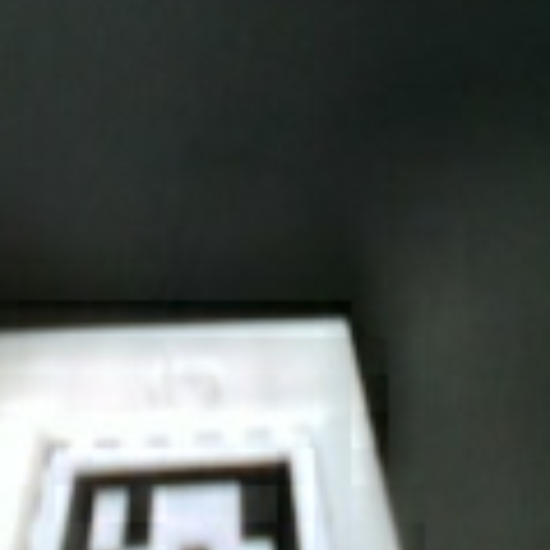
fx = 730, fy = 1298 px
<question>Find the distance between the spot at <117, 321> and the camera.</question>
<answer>Around 8.6cm.</answer>
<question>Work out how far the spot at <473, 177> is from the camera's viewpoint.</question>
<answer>It's 8.8cm away.</answer>
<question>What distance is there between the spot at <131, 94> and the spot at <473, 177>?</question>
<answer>The distance is about 4.1cm.</answer>
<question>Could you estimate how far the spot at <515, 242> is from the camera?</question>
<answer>Somewhere near 9.1cm.</answer>
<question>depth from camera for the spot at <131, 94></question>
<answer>That's 8.1cm.</answer>
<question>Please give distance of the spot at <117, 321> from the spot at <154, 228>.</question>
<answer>Somewhere around 0.8cm.</answer>
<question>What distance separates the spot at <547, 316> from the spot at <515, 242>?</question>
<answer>Approximately 0.7cm.</answer>
